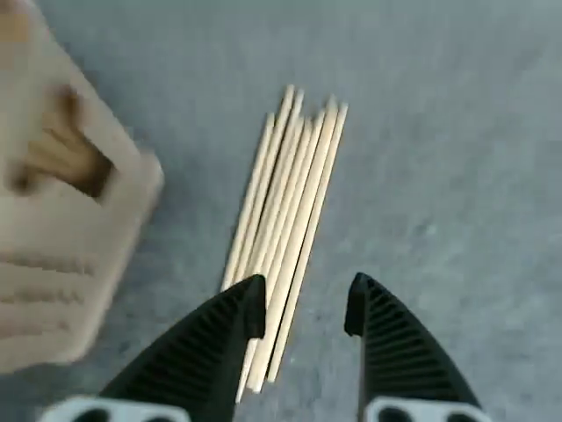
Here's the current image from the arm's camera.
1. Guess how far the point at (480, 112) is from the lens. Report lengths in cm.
28.6 cm
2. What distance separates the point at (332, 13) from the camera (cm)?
30.7 cm
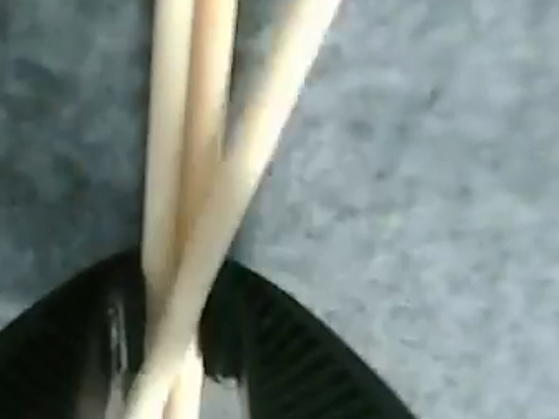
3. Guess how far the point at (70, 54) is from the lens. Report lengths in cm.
10.5 cm
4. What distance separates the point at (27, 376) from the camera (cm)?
9.4 cm
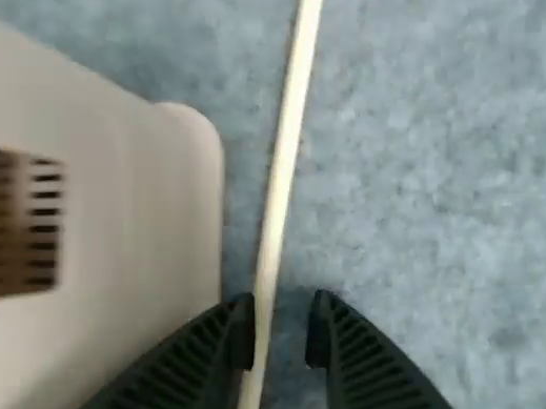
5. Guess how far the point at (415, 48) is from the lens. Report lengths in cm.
12.0 cm
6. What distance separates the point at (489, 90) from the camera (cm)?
11.2 cm
